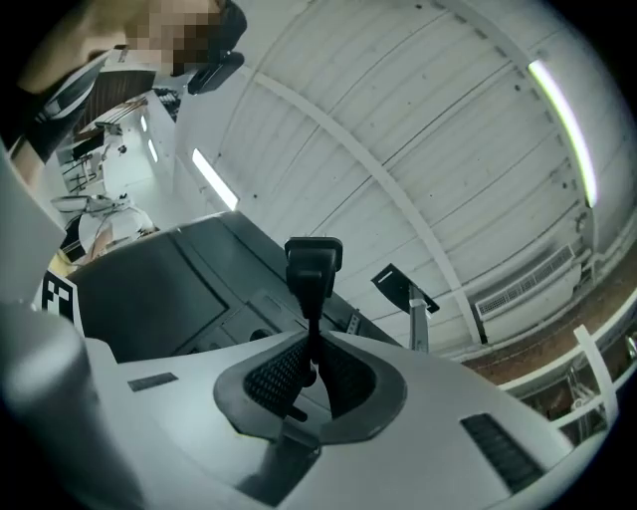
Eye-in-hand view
Which has the larger distance to the camera, the point at (346,205) or the point at (185,206)?
point at (185,206)
Estimate how far the point at (408,152) lies from the point at (252,154) in the physical scene. [feet] A rough figure will do. Digits only.
6
Need the farther of the point at (375,294) and the point at (194,336) from the camera.
point at (375,294)
How far from the camera would you say the point at (318,206) is? [feet] A rough figure will do. Digits only.
5
What's the z-distance of the point at (252,154) from the camera? [feet] A rough figure will do. Digits only.
6
